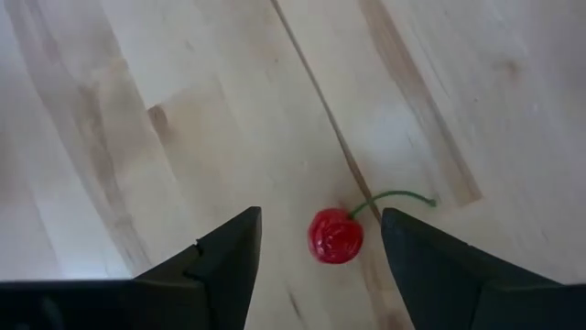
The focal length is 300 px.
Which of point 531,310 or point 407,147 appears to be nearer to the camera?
point 531,310

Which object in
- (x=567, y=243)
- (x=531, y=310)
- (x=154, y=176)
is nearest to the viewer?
(x=531, y=310)

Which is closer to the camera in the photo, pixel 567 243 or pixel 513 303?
pixel 513 303

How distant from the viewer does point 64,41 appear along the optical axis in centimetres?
21.2

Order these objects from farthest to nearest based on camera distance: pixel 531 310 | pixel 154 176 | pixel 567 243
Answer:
pixel 154 176 > pixel 567 243 > pixel 531 310

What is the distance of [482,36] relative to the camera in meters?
0.159

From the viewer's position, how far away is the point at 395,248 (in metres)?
0.094

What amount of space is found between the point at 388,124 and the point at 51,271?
9.52 inches

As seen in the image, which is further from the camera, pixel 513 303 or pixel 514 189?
pixel 514 189

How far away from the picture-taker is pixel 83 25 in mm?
210

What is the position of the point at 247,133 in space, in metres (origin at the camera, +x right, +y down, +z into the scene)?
(-0.029, -0.021, 0.182)

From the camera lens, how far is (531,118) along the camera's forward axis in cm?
15.1

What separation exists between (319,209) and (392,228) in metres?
0.076

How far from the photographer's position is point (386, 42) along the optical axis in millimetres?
169

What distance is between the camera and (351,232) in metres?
0.146

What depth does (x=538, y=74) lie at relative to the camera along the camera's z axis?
0.152 metres

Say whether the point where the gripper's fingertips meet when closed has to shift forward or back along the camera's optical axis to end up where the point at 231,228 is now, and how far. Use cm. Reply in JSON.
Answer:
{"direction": "back", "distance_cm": 2.5}

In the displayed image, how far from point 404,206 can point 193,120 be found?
137mm

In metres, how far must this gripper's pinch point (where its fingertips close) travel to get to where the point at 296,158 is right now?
0.070

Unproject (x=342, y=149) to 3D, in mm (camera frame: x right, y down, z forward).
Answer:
(27, -10, 170)

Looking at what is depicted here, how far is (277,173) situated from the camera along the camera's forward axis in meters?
0.176

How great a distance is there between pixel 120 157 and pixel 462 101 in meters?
0.213

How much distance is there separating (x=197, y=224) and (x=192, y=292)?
5.48 inches

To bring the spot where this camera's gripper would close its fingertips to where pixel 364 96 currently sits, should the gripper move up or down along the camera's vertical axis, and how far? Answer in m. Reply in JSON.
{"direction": "up", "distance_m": 0.060}

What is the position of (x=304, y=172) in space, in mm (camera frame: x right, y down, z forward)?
(5, 3, 173)

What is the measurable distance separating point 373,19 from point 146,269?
0.206 m

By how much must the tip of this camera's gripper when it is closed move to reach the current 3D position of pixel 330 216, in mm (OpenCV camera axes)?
(7, 6, 42)
